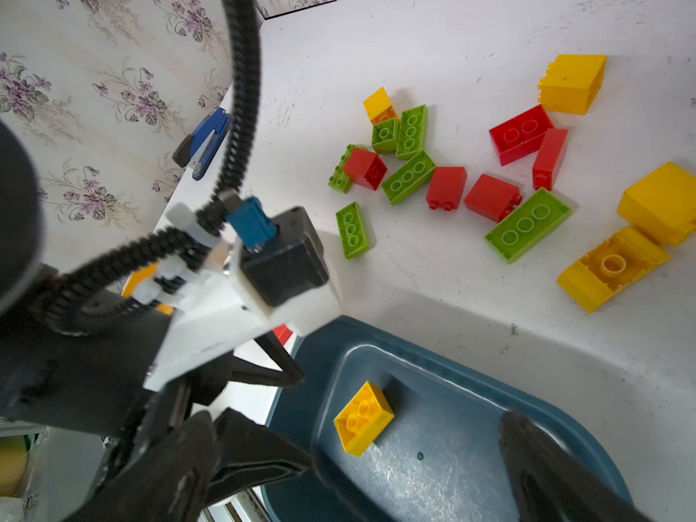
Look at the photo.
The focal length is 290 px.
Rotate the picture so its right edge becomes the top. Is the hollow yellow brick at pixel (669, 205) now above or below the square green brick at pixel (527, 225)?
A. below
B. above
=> B
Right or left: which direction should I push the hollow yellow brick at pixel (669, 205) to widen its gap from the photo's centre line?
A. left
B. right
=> B
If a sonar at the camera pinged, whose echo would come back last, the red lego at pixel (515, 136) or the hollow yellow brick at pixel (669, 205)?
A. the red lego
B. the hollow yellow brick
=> A
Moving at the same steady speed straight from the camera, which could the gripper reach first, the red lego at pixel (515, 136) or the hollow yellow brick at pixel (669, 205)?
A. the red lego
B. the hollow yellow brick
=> B
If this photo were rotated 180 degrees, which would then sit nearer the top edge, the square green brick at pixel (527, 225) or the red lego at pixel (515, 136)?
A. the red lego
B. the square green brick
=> B
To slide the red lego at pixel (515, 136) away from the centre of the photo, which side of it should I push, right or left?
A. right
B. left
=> B
